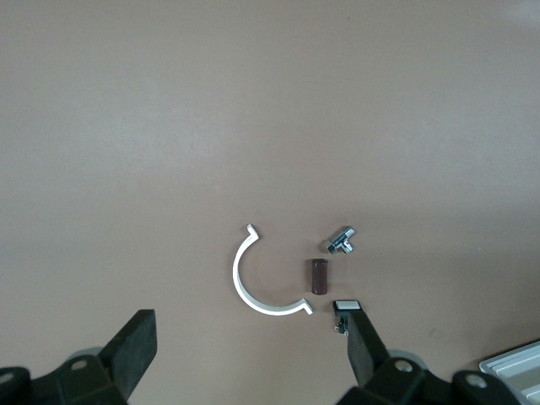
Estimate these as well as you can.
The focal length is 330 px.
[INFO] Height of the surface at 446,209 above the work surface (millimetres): 0
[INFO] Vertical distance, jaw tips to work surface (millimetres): 440
